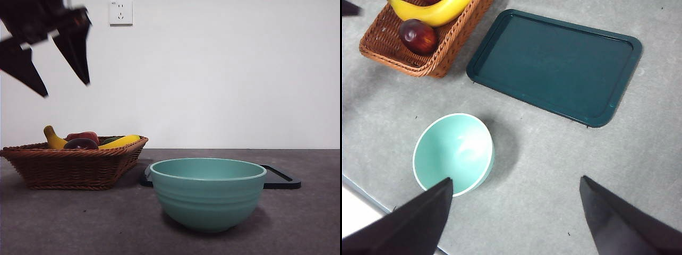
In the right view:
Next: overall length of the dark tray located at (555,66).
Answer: Around 271 mm.
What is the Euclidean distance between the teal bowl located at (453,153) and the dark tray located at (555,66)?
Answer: Around 221 mm.
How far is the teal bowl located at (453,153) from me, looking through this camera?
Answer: Around 388 mm.
